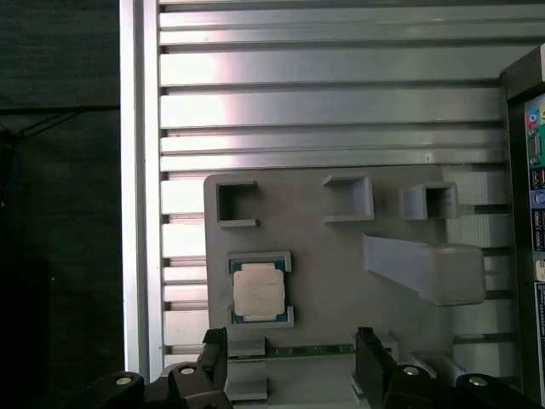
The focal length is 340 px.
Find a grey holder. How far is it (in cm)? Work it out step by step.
Position in the image: (445, 273)
Edge pixels: (421, 296), (426, 244)
Span in the image = √((426 - 421)² + (296 - 244)²) = 52 px
Real span ≈ 2.7 cm
Depth = focal length × real span / span in the image = 340 × 2.7 / 52 = 17.7 cm
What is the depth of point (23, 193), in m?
1.16
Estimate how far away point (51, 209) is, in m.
1.16
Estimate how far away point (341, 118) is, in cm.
31.5
